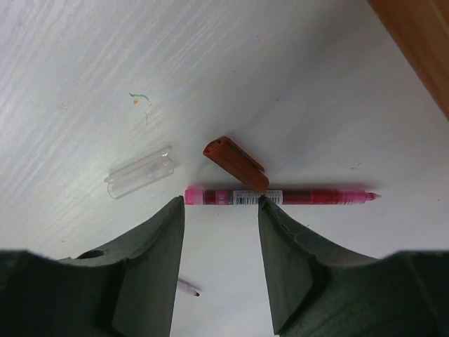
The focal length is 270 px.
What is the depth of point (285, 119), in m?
0.140
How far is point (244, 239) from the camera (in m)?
0.202
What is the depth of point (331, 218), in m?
0.189
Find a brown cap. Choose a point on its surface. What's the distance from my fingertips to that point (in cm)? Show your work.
Where the fingertips would meet: at (221, 200), depth ~ 14.9 cm
Brown cap: at (222, 151), depth ~ 14.2 cm
Ahead = object depth - fingertip depth = 14.2 - 14.9 = -0.7 cm
Right of the fingertips ~ 0.1 cm
Down from the fingertips ~ -2.6 cm
Distance = sqrt(ahead**2 + right**2 + down**2) = sqrt((-0.7)**2 + 0.1**2 + (-2.6)**2) = 2.7 cm
